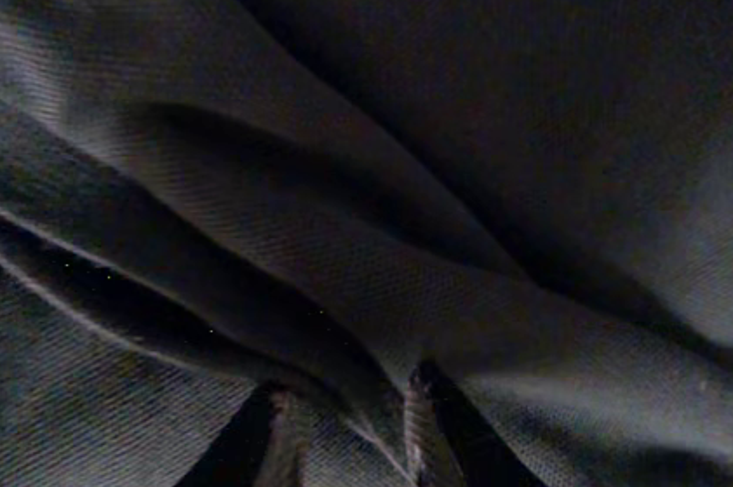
Prompt: The gripper tips — how far from the black fabric at (265, 140)? In cm, please.
Response: 4.5

